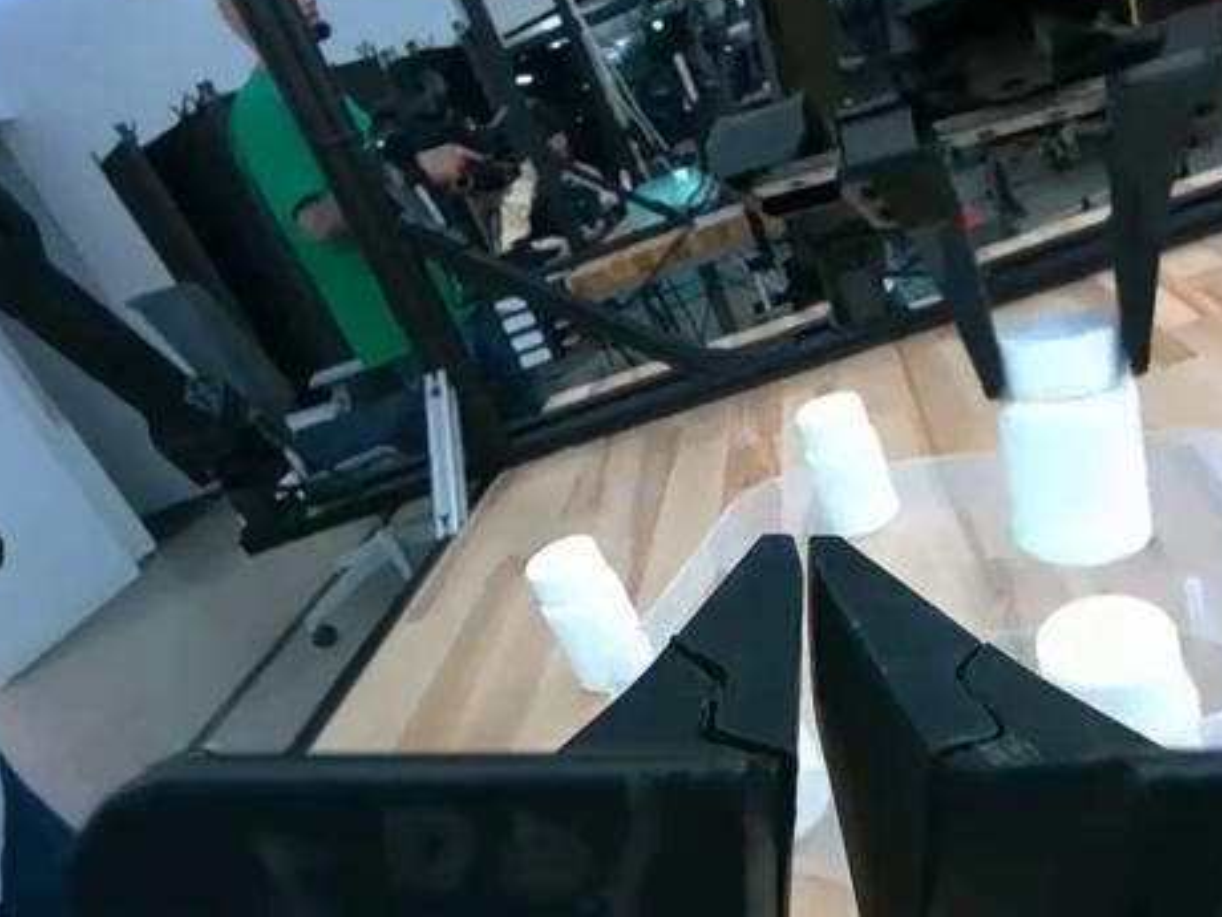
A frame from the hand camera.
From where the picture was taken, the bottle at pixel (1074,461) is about 25.0 centimetres away.
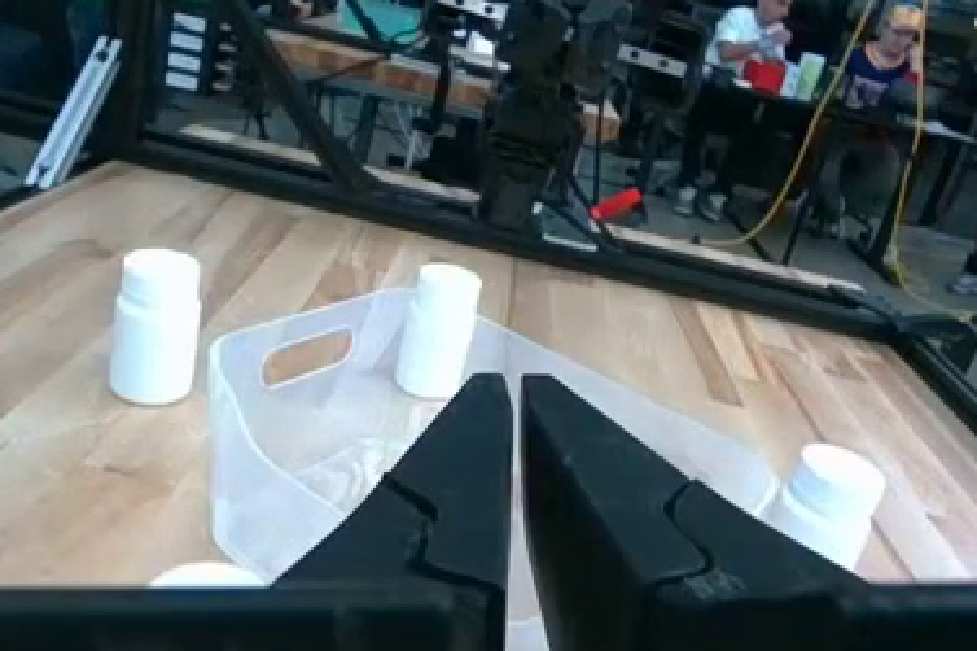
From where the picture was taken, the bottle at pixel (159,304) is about 40.8 centimetres away.
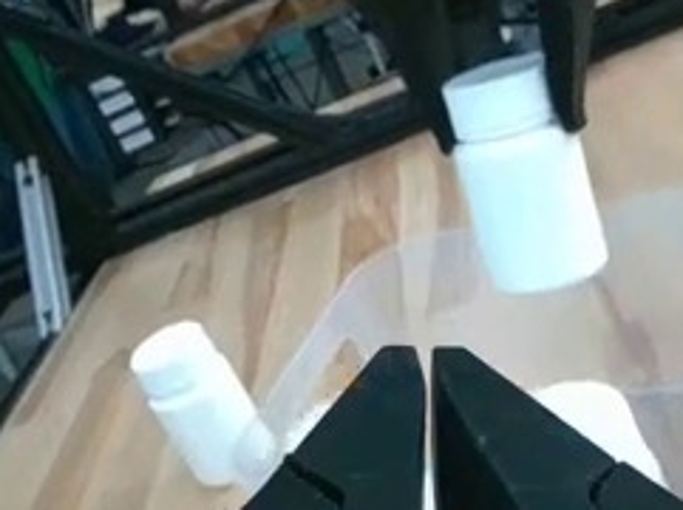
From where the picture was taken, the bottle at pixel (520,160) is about 28.9 centimetres away.
